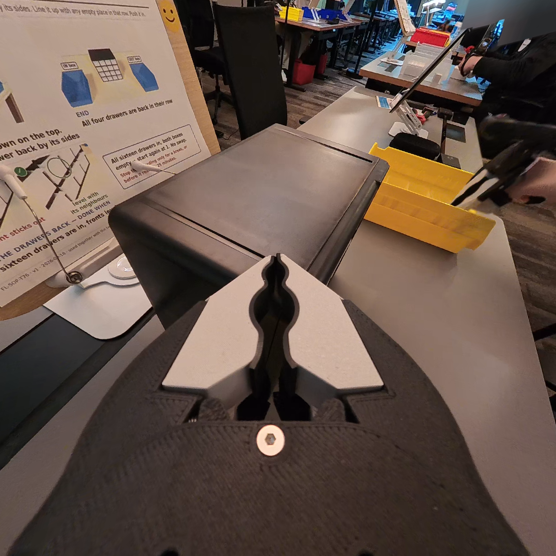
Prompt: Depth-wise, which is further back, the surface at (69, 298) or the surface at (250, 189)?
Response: The surface at (69, 298).

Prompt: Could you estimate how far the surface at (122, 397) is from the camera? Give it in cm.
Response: 6.2 cm.

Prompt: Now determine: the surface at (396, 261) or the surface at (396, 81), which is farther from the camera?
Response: The surface at (396, 81).

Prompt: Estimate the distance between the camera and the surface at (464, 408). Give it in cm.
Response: 32.4 cm.

